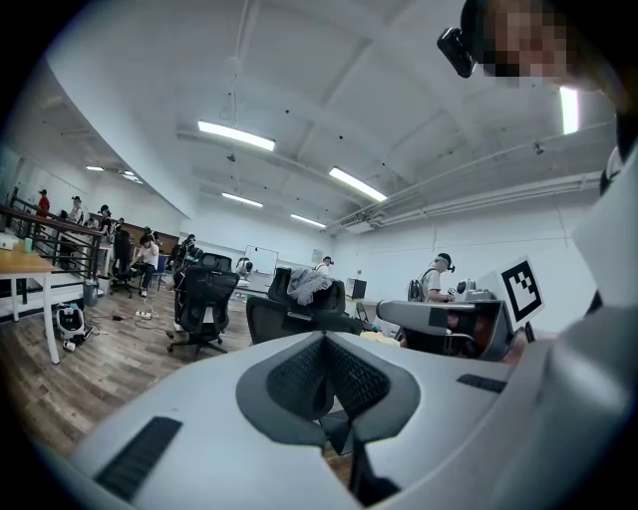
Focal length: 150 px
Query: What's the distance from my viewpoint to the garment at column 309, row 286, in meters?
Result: 0.47 meters
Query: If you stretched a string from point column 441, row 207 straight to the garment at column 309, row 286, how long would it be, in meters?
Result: 3.14 meters
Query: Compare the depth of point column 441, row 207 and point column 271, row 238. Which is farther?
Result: Point column 271, row 238
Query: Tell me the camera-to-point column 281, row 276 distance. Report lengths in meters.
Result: 0.65 meters
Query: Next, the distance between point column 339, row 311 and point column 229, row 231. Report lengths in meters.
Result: 5.43 meters
